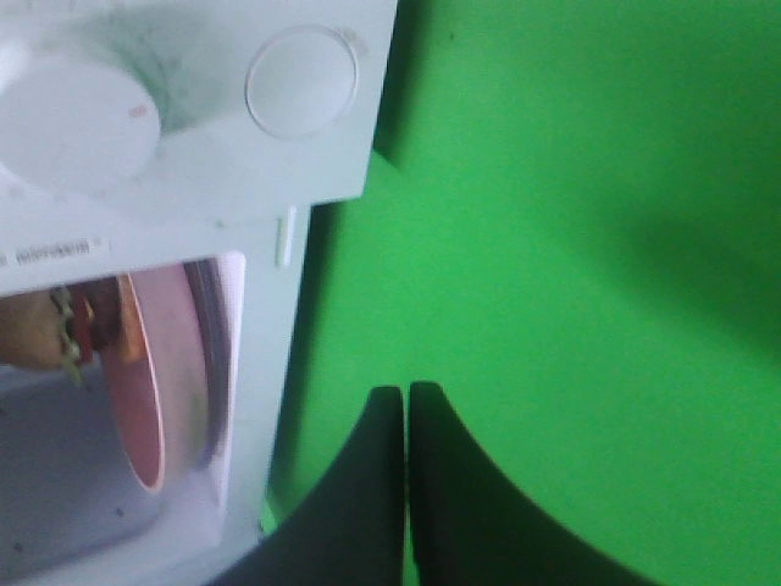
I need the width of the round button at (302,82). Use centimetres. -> approximately 3.3 cm
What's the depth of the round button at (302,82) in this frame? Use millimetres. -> approximately 173 mm
